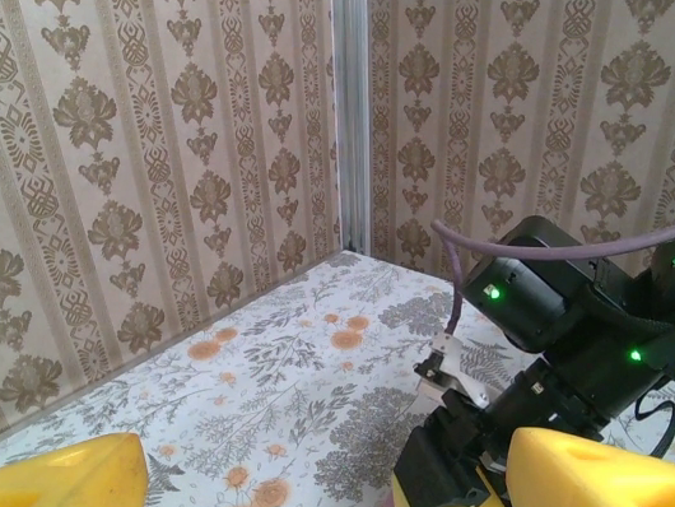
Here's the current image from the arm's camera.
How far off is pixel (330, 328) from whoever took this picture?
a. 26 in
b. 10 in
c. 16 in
a
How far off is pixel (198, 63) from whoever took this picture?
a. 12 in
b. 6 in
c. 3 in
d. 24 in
d
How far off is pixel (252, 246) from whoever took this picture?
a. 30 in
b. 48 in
a
